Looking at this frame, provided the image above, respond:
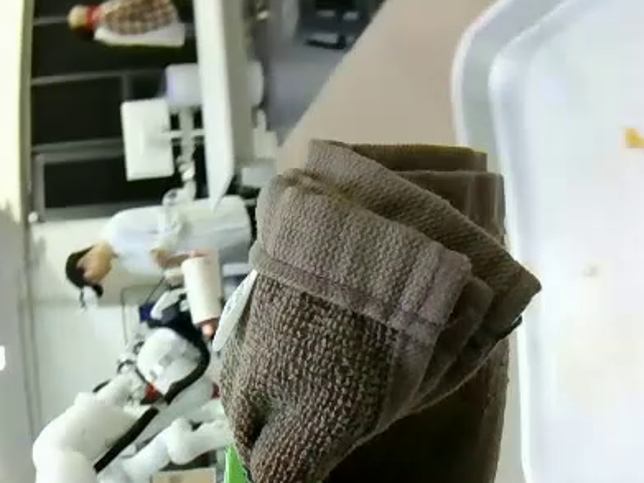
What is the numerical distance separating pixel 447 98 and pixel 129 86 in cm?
572.7

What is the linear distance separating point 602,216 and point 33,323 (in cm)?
581.1

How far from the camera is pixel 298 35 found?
2760 millimetres

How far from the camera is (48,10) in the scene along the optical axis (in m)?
5.535

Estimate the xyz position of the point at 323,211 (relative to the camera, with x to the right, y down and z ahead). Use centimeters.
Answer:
(0.0, -0.6, 11.8)

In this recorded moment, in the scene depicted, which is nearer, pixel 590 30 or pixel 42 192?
pixel 590 30

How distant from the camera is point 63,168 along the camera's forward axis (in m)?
5.503

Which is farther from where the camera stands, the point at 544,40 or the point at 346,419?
the point at 544,40

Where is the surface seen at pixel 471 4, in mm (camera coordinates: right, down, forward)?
(122, -190, 448)

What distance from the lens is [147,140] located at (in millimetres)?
5399

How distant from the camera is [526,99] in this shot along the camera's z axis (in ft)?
1.299

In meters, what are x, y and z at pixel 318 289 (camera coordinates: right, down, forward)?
(-0.001, 0.009, 0.116)

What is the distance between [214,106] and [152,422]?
48.26 inches

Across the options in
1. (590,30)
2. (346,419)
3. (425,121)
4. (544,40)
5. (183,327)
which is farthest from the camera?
(183,327)

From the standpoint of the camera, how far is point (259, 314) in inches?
4.72

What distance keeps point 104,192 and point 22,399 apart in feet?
7.074

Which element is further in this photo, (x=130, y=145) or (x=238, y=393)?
(x=130, y=145)

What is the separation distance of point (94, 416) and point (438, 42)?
94.7 centimetres

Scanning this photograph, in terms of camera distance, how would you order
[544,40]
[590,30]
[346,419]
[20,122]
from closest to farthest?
[346,419]
[590,30]
[544,40]
[20,122]

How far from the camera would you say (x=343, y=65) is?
0.756 meters

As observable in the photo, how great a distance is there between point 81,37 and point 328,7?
12.865 ft

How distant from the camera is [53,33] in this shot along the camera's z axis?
18.163 feet

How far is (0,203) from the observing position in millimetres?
5107
